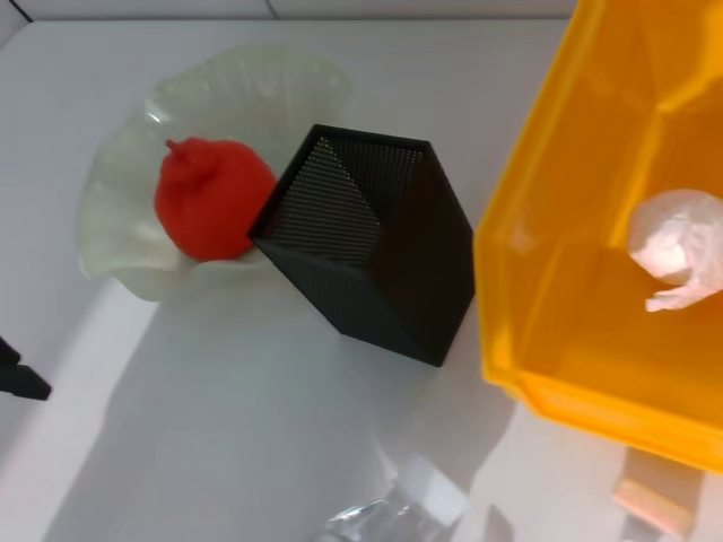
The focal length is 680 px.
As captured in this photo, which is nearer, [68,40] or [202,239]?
[202,239]

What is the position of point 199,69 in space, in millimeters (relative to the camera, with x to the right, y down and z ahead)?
(-131, -157, 533)

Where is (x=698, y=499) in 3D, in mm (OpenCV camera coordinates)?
(141, 97, 296)

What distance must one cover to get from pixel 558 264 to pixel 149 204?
12.75 inches

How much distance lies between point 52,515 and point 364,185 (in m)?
0.280

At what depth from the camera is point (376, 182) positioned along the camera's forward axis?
36.9 centimetres

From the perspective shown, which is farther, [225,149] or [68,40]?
[68,40]

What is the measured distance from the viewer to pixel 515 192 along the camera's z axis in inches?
10.72

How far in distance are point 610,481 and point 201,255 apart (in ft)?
0.966

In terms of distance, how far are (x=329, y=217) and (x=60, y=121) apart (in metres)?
0.427

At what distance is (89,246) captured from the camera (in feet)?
1.544

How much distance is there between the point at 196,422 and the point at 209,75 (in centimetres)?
26.9

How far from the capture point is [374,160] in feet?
1.149

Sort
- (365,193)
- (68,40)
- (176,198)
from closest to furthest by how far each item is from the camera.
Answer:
(365,193) < (176,198) < (68,40)

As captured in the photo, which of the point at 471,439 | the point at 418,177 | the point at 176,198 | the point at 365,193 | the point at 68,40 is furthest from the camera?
the point at 68,40

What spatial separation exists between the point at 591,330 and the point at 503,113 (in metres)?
0.174

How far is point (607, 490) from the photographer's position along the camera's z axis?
31.2 centimetres

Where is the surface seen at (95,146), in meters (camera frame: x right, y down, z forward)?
(-0.250, -0.115, 0.629)

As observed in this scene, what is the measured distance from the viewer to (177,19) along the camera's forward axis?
27.33 inches

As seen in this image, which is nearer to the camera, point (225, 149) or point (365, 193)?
point (365, 193)

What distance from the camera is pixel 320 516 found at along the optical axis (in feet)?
1.172

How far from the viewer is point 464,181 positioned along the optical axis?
43.9cm

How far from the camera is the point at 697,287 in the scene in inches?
11.95
